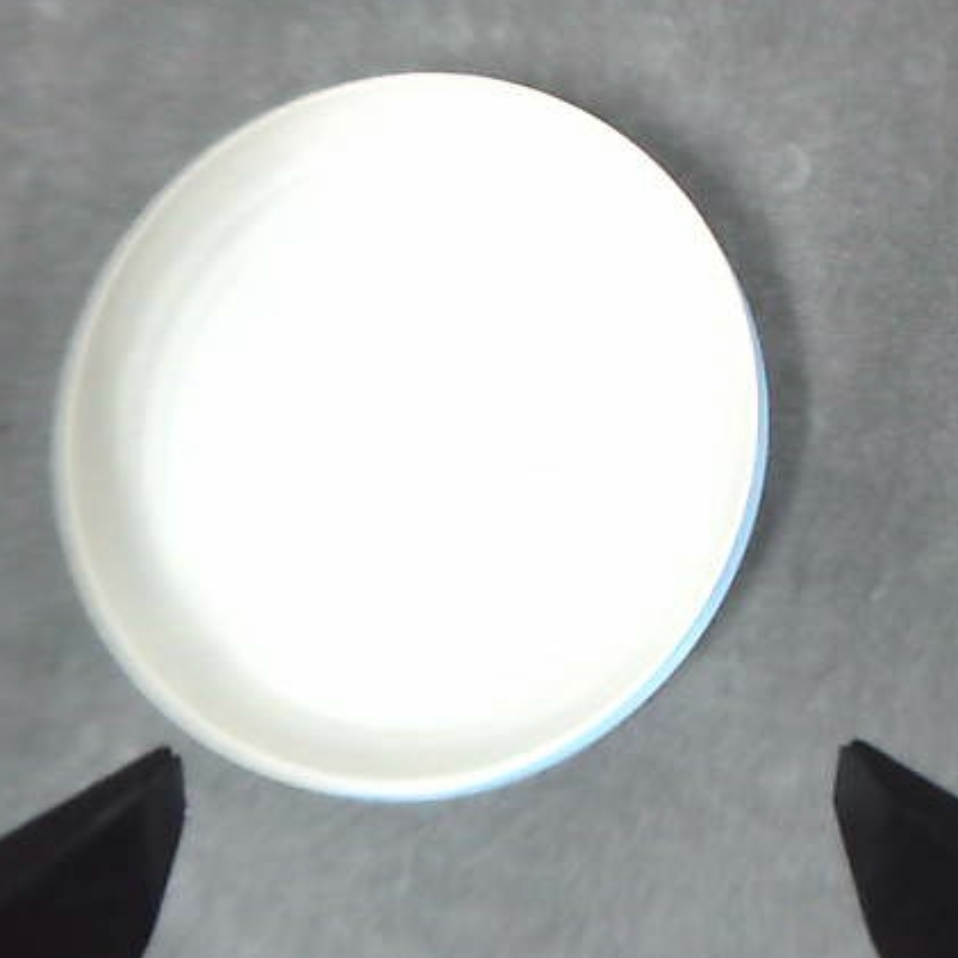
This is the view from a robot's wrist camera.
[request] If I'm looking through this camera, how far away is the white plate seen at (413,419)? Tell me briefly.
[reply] Roughly 32.0 centimetres from the viewpoint.
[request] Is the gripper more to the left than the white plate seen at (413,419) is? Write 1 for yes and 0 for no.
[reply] 0
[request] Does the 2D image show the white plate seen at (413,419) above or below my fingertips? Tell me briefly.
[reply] The white plate seen at (413,419) appears above the fingertips in the 2D image.
